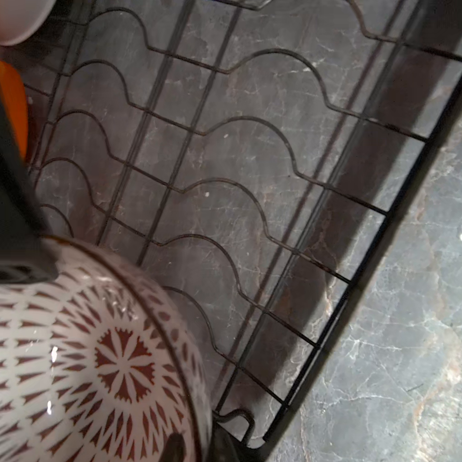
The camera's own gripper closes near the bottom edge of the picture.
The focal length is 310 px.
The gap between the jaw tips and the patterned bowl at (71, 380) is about 79 millimeters.
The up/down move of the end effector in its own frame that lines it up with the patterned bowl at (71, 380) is 21 millimeters down.
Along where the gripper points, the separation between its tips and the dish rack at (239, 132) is 162 millimeters.
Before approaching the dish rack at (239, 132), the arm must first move 31 millimeters right and 73 millimeters up.
